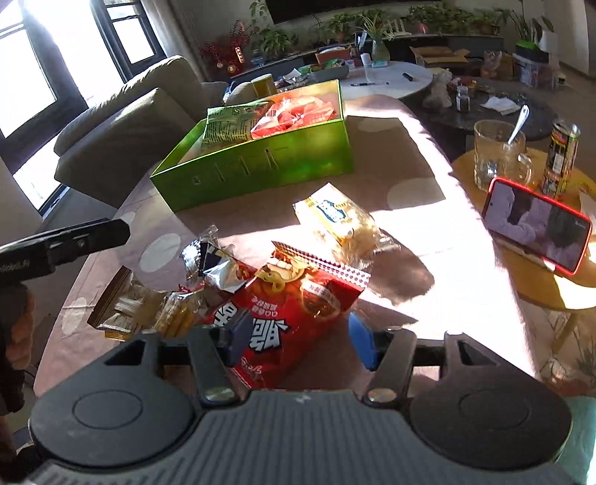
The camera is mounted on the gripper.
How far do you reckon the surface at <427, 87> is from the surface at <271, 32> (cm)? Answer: 186 centimeters
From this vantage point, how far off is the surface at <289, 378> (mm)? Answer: 172 millimeters
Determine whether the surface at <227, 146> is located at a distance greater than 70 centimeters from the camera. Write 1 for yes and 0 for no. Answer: 0
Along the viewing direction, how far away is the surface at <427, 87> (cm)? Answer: 74 centimeters
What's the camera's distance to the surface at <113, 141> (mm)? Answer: 600 millimeters
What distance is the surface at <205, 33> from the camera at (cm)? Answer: 189 centimeters
